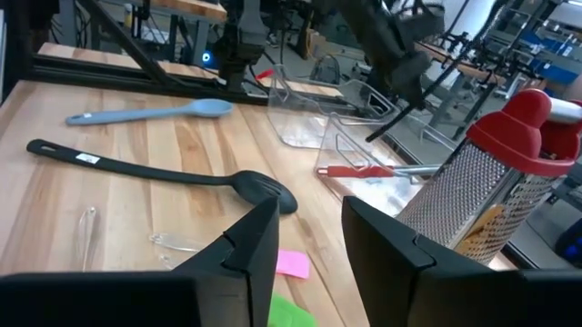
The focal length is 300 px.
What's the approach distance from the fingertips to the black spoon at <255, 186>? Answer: 27.4 centimetres
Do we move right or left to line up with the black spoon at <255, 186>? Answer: left
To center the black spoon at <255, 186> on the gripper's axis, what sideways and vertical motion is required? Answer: left by 5.8 centimetres, down by 11.9 centimetres
